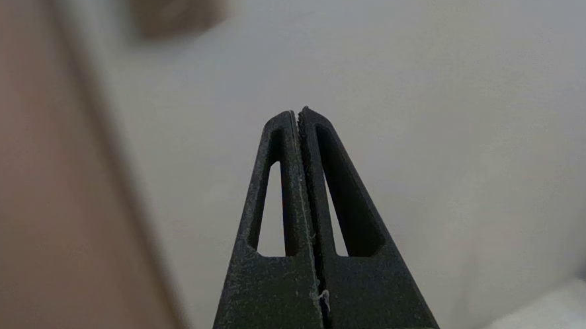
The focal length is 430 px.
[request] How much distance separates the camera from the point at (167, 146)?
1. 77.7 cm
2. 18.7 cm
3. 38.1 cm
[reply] 3
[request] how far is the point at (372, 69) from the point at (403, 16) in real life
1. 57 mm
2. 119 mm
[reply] 1
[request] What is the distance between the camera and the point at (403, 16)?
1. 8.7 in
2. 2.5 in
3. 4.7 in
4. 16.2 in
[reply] 4
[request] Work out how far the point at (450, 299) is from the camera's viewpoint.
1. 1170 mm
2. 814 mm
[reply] 2
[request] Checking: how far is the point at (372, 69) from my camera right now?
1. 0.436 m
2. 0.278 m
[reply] 1
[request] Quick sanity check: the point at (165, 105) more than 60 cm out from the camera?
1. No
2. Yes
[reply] 1
